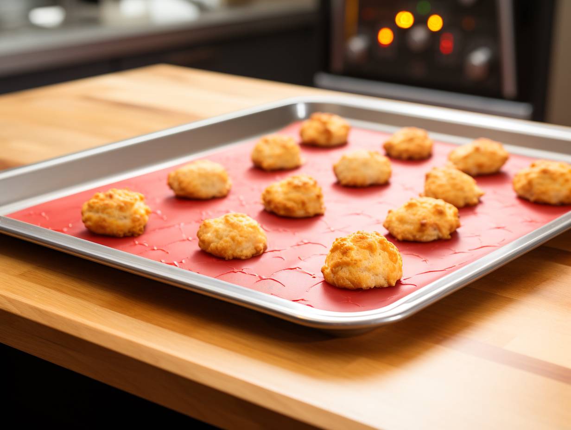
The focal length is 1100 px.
* **closest to lens, the golden baked biscuit near (362, 262) or the red silicone baking mat near (312, 235):** the golden baked biscuit
* **the golden baked biscuit near (362, 262) width across:** 49 mm
* **the red silicone baking mat near (312, 235) longest dimension:** 406 mm
